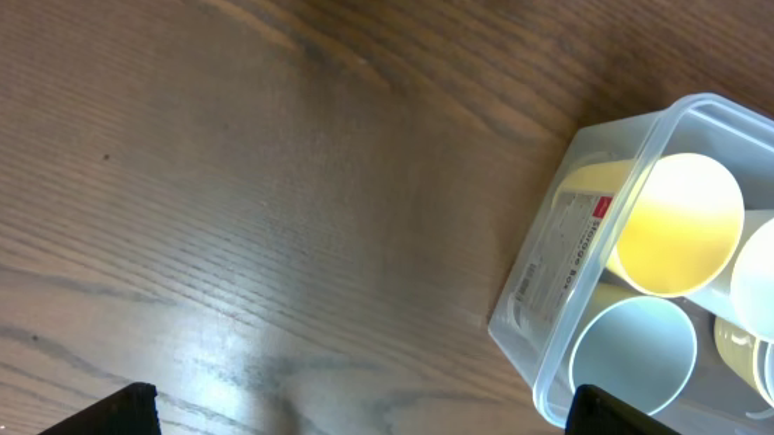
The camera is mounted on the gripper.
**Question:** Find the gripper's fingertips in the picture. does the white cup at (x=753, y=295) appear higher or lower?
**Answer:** In the picture, the white cup at (x=753, y=295) appears higher than the gripper's fingertips.

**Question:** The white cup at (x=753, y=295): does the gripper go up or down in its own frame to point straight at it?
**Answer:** In the end effector's frame, pointing straight at the white cup at (x=753, y=295) requires the gripper to move down.

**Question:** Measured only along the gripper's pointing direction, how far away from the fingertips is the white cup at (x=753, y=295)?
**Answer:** Ignoring sideways offset, the white cup at (x=753, y=295) is ahead of the fingertips along the tool axis by 14.5 cm.

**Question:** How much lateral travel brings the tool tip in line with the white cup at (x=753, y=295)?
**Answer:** The TCP must translate sideways to align with the white cup at (x=753, y=295), by 22.2 cm to the right.

